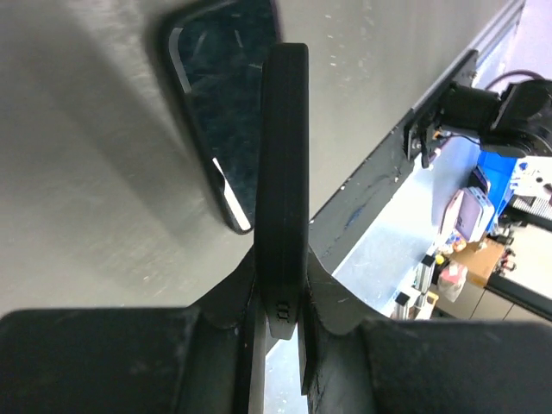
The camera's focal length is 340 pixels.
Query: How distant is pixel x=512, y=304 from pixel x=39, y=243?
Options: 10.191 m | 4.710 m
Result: 4.710 m
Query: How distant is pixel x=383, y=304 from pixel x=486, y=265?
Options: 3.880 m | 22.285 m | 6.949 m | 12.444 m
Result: 3.880 m
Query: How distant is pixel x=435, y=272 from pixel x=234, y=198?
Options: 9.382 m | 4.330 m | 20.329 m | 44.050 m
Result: 4.330 m
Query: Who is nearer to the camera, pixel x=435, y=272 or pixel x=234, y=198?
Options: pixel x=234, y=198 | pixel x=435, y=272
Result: pixel x=234, y=198
